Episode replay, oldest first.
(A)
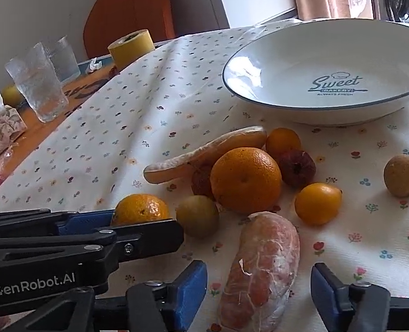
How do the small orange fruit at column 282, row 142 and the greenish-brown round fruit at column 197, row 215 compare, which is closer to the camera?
The greenish-brown round fruit

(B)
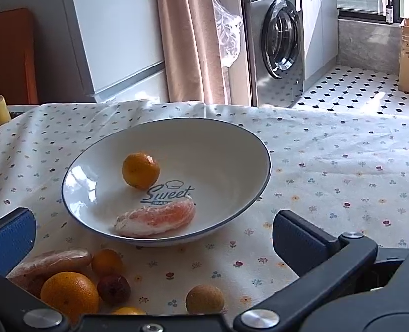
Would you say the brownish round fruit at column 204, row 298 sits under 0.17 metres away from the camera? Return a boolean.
False

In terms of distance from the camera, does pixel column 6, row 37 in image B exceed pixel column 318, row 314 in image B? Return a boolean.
True

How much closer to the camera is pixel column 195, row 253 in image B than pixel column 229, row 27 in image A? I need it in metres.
0.700 metres

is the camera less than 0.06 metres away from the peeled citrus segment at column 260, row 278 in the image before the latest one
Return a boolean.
False

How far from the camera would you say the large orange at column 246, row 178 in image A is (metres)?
0.195 metres

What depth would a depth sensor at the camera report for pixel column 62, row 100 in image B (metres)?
1.176 metres

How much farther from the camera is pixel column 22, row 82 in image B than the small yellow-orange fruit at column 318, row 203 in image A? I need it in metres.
0.855 metres

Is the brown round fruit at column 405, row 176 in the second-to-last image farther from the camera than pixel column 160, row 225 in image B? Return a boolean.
False

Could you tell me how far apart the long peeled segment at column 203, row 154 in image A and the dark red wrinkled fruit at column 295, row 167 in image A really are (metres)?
0.065 metres

